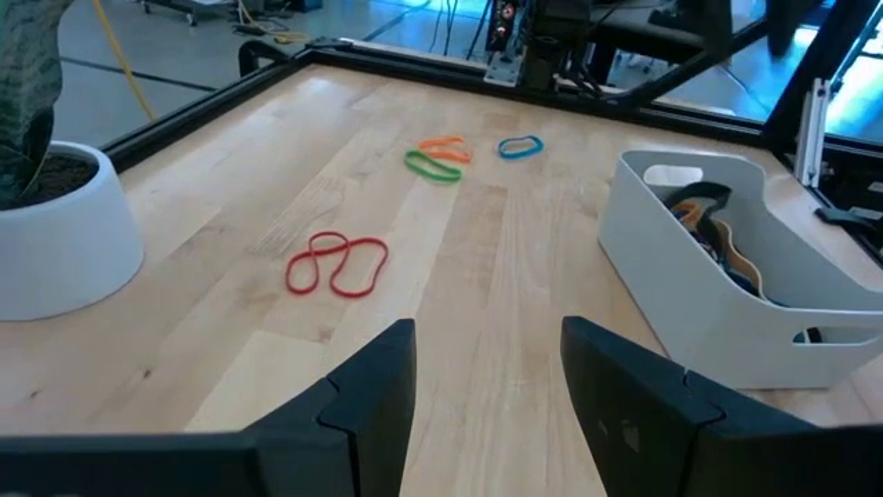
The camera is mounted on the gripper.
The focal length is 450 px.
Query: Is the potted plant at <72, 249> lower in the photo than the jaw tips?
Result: no
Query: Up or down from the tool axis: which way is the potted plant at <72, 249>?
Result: down
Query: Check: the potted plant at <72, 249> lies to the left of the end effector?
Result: yes
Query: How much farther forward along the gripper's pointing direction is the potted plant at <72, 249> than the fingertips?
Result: 14.5 cm
